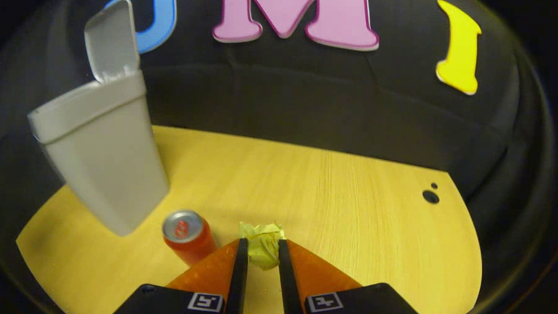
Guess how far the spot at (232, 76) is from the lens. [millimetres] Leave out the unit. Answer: 432
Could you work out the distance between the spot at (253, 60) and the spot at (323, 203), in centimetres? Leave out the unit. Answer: 38.9
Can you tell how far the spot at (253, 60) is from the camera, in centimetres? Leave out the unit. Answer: 39.5
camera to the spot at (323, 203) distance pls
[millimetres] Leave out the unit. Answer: 404
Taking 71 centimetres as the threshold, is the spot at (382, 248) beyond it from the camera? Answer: no
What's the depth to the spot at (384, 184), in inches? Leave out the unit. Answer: 18.1
